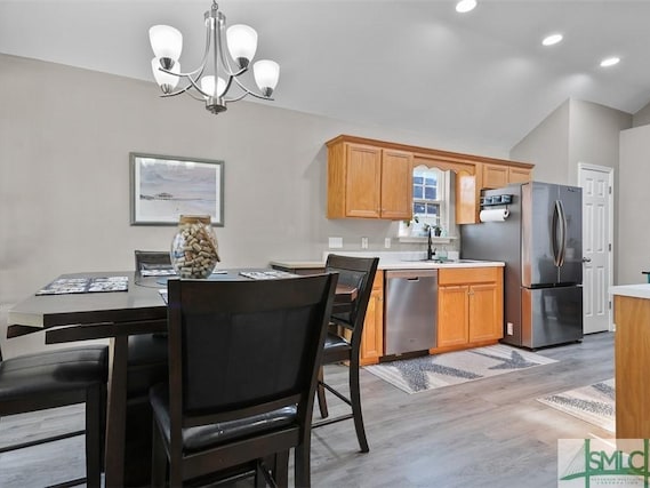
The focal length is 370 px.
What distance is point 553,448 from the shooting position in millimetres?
2084

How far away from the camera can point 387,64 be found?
11.7 feet

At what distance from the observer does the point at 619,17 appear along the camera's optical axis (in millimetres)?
3609

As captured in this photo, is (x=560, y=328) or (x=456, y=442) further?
(x=560, y=328)

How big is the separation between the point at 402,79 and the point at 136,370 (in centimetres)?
350

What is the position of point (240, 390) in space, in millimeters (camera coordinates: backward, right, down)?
(-1022, -236, 406)

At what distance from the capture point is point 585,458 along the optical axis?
6.59 feet

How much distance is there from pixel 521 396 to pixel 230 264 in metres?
2.62

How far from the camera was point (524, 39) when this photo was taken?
145 inches

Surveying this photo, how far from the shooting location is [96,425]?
1.37 metres

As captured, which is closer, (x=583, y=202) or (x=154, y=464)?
(x=154, y=464)

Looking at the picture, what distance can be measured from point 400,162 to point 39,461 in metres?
3.70

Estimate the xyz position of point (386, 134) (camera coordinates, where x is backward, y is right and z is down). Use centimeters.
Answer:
(-430, 70, -126)

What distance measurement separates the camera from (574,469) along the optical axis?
1911mm

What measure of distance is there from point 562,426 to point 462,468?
0.90 metres

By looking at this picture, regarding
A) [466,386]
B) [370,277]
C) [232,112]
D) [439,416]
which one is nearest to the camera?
[370,277]

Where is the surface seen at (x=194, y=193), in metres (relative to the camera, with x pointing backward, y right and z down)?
(-3.31, -1.18, -0.45)

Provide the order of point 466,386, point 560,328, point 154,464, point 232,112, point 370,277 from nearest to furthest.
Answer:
point 154,464 < point 370,277 < point 466,386 < point 232,112 < point 560,328

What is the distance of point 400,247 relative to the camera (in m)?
4.41

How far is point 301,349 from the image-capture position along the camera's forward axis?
110 cm

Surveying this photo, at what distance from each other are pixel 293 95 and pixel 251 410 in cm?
323

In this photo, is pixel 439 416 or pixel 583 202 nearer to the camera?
pixel 439 416

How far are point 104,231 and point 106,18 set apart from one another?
5.19 ft
